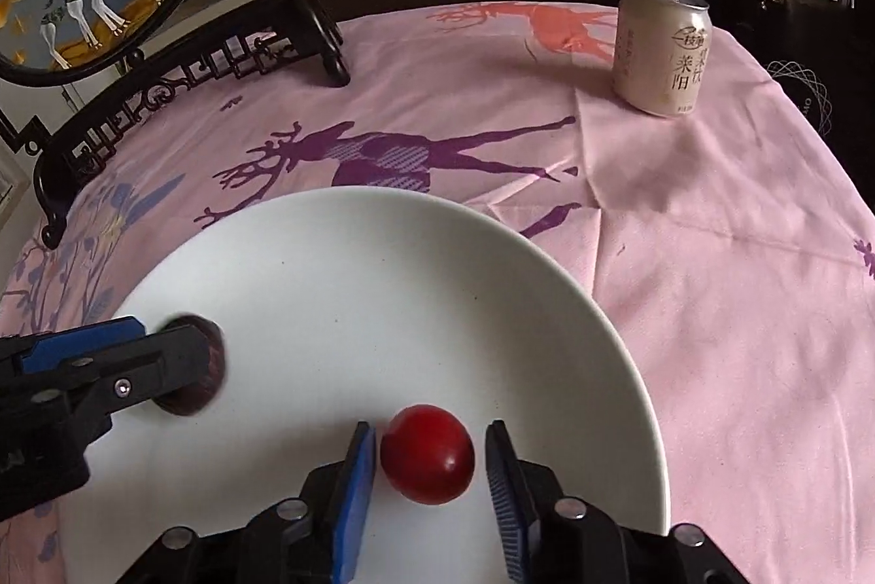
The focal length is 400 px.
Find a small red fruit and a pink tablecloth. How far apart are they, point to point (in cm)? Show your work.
Small red fruit: at (428, 455), depth ≈ 10.7 cm
Pink tablecloth: at (734, 298), depth ≈ 14.4 cm
Offset in the image plane ≈ 14.5 cm
Depth offset = 14.4 - 10.7 = 3.7 cm
Total distance = √(offset in the image plane² + depth offset²) = √(14.5² + 3.7²) = 15.0 cm
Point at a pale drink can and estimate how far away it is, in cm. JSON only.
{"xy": [662, 49], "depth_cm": 16.9}
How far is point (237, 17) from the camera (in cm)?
25.4
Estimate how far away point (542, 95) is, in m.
0.23
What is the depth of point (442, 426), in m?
0.11
